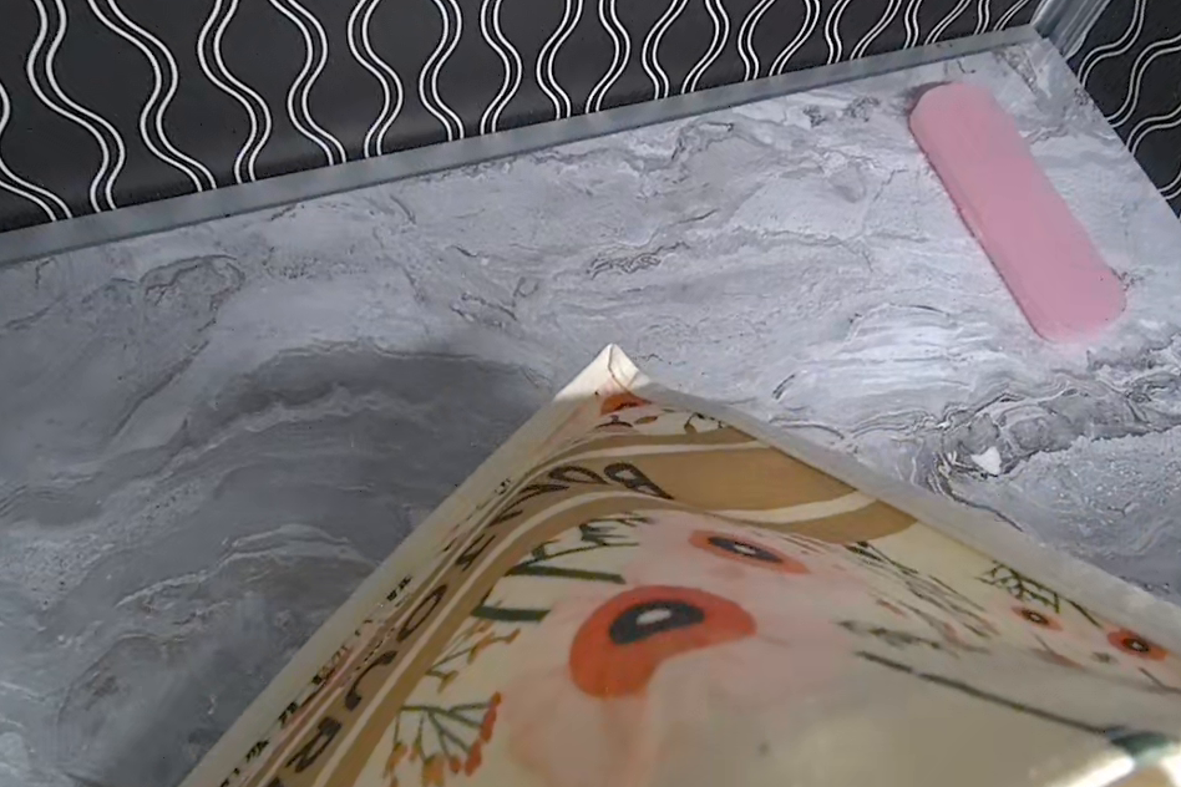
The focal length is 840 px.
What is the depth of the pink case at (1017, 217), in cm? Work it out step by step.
Real span: about 21.8 cm
Endpoints: (930, 90), (1096, 332)
Span in the image = sqrt((1096 - 930)^2 + (332 - 90)^2) = 293 px
Distance from the camera = focal length * real span / span in the image = 840 * 21.8 / 293 = 62.5 cm
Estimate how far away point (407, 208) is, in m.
0.531
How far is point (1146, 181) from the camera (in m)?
0.687
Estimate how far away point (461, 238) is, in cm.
53.1
